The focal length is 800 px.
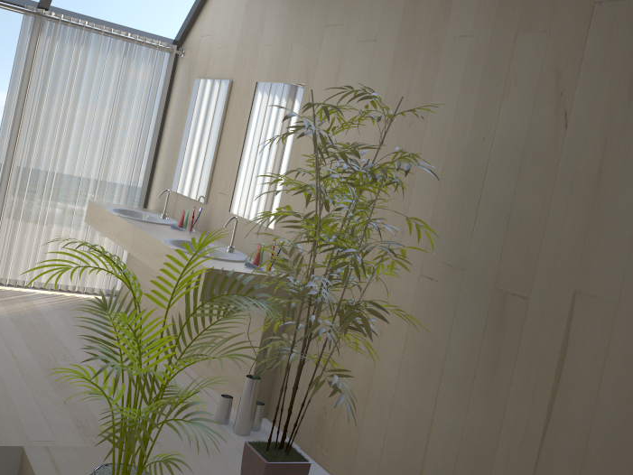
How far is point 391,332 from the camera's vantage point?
359 centimetres

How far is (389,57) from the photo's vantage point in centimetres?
387

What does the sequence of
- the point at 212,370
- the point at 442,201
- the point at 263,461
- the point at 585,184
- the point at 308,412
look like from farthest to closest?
the point at 212,370 → the point at 308,412 → the point at 442,201 → the point at 263,461 → the point at 585,184

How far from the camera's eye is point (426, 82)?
142 inches

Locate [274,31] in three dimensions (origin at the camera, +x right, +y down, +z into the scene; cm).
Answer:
(-26, -131, 499)

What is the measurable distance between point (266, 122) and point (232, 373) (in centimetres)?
153

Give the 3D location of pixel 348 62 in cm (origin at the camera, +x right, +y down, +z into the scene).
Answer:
(17, -93, 419)

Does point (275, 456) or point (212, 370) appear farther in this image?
point (212, 370)

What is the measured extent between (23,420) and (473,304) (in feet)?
6.80

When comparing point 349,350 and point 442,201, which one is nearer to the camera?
point 442,201

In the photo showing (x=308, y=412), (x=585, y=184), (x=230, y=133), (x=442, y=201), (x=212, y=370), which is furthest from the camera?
(x=230, y=133)

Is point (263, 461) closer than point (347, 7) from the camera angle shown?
Yes

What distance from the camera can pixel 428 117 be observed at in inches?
140

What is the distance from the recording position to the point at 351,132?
407 cm

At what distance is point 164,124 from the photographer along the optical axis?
648cm

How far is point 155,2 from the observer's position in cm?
1575

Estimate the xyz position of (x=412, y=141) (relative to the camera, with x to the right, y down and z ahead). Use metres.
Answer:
(0.44, -0.44, 3.64)

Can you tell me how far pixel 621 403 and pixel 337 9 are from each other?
8.76 ft

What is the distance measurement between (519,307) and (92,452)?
1.89m

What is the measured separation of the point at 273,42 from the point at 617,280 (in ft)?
9.86

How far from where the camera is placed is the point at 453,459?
3.16 metres

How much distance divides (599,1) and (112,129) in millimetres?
4301

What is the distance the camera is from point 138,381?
2925mm
